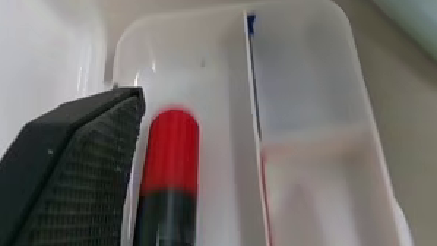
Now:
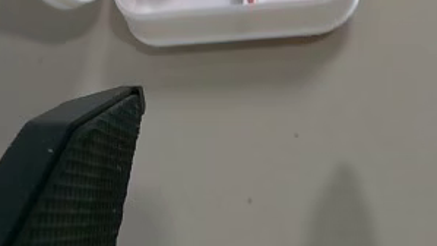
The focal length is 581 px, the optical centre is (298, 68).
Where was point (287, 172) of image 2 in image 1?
out of view
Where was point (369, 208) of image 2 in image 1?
out of view
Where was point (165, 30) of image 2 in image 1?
out of view
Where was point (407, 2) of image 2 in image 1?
out of view
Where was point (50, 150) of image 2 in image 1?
on the gripper
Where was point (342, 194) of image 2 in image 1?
out of view
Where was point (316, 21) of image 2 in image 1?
out of view
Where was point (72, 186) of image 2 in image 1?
on the gripper
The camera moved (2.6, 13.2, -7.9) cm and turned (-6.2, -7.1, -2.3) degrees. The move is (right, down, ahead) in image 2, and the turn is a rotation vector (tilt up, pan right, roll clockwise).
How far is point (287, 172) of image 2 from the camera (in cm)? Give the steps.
Match in image 1: out of view, so can't triangulate
Estimated depth ≈ 18.4 cm
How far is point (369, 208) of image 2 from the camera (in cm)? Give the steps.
Match in image 1: out of view, so can't triangulate
Estimated depth ≈ 17.4 cm
